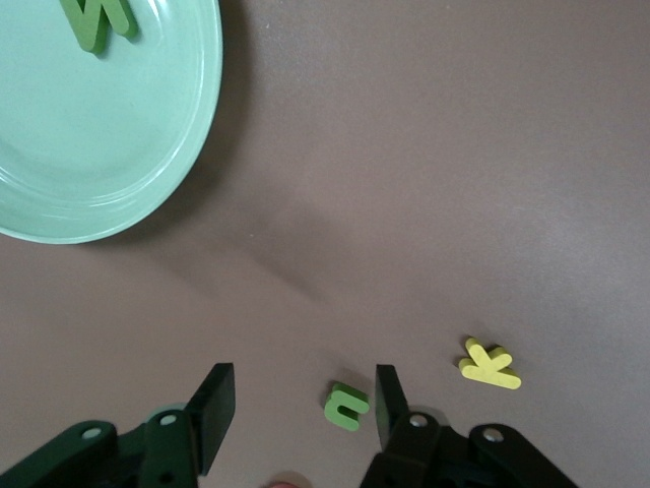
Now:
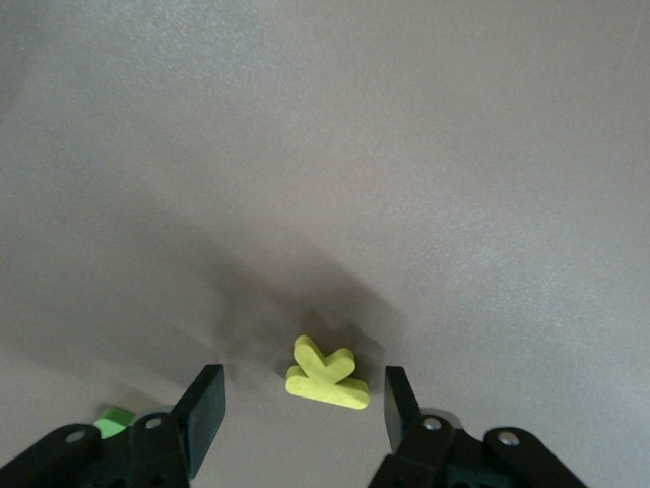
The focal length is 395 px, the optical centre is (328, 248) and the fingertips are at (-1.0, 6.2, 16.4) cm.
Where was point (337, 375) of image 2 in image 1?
[499, 365]
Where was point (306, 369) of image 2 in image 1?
[477, 361]
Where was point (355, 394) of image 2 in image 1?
[510, 379]
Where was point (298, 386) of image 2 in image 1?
[470, 373]
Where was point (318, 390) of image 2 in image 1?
[484, 376]
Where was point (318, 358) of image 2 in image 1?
[485, 353]
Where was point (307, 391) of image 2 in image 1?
[476, 376]
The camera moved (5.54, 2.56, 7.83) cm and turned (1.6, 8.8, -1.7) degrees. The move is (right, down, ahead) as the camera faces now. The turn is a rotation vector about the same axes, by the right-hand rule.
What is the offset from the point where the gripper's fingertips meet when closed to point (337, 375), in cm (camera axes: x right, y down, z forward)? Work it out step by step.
In image 1: (499, 365)
Lens distortion: small
Corrected for the turn = (499, 365) rotated by (-1.6, -8.8, 1.7) degrees = (429, 375)
Parallax in x = 429 - 337 = 92 px
Pixels from centre = 429 - 328 = 101 px
Depth = (focal length * move right - pixels from centre * move ahead) / parallax = (395 * 5.54 - 101 * 7.83) / 92 = (2188.3 - 790.83) / 92 = 1397.47 / 92 = 15.2 cm
Right of the camera = (x - centre x) * depth / focal length = (337 - 328) * 15.2 / 395 = 0.3 cm
Down from the camera = (y - centre y) * depth / focal length = (375 - 248) * 15.2 / 395 = 4.9 cm
From the fingertips = (right, down, depth) - fingertips = (0.3, 4.9, 15.2) - (-1.0, 6.2, 16.4) = (1.3, -1.3, -1.2) cm
Would closing now pinch that exact spot? maybe
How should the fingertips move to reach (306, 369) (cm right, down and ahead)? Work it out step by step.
In image 1: (477, 361)
Lens distortion: small
Corrected for the turn = (477, 361) rotated by (-1.6, -8.8, 1.7) degrees = (409, 371)
Parallax in x = 409 - 306 = 103 px
Pixels from centre = 409 - 328 = 81 px
Depth = (focal length * move right - pixels from centre * move ahead) / parallax = (395 * 5.54 - 81 * 7.83) / 103 = (2188.3 - 634.23) / 103 = 1554.07 / 103 = 15.1 cm
Right of the camera = (x - centre x) * depth / focal length = (306 - 328) * 15.1 / 395 = -0.8 cm
Down from the camera = (y - centre y) * depth / focal length = (369 - 248) * 15.1 / 395 = 4.6 cm
From the fingertips = (right, down, depth) - fingertips = (-0.8, 4.6, 15.1) - (-1.0, 6.2, 16.4) = (0.2, -1.6, -1.3) cm
Would closing now pinch that exact spot? maybe
